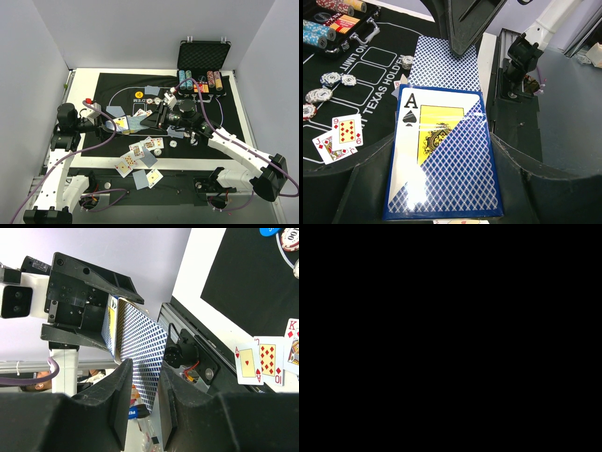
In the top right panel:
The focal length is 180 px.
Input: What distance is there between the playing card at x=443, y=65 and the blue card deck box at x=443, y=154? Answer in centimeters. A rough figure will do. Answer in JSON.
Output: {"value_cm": 10}
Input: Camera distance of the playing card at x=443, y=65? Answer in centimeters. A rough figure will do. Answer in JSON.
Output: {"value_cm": 17}
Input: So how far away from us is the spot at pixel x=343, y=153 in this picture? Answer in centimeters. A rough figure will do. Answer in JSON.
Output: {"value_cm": 39}
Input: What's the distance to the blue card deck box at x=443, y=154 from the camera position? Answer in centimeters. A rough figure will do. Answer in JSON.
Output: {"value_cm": 10}
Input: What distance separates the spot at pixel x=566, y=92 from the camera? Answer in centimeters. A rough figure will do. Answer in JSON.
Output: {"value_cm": 64}
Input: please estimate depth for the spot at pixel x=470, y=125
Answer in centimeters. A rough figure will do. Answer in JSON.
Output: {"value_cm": 14}
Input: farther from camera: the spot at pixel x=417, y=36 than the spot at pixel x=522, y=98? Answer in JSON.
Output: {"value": true}
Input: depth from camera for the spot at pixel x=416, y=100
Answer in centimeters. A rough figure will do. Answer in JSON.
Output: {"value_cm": 14}
